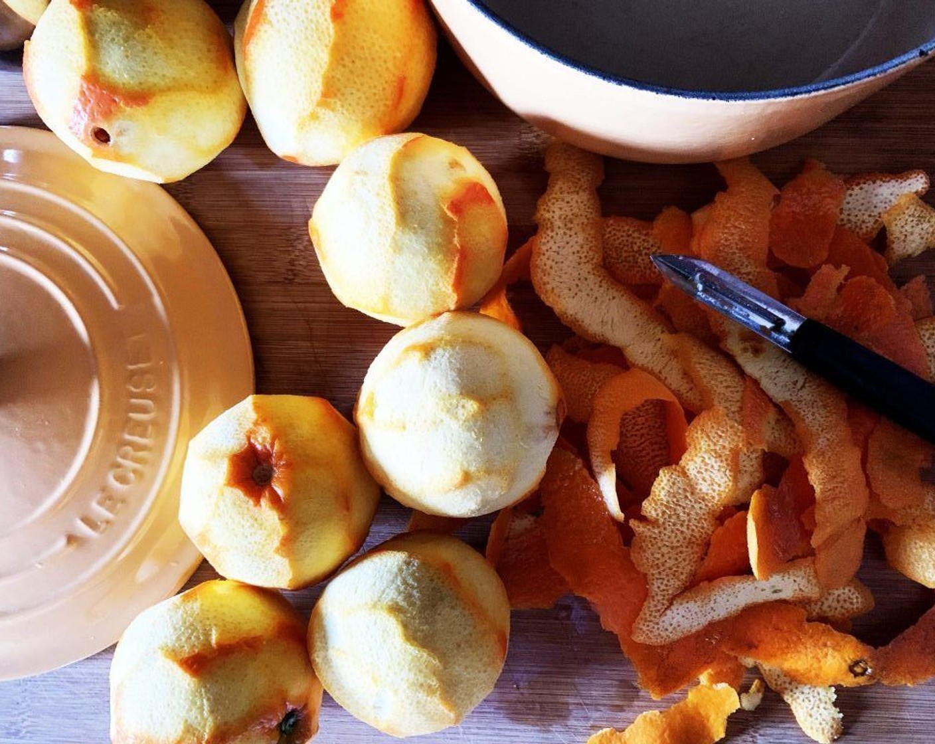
Tell me the distance between the camera and the whole peeled orange fruit at x=412, y=634. (Unit: mm)
450
Tell me how far into the scene the spot at x=779, y=596 sits, measured from the camera. (Unit: mm)
499
Distance, the textured orange zest at x=589, y=275 to the spot at x=748, y=60 in mm?
95
Can you estimate how far the whole peeled orange fruit at x=412, y=634 is from the spot at x=779, y=596 in mm?
141
Work out how far the textured orange zest at x=589, y=275 is from the camera's viewpoint. (Unit: mm)
497
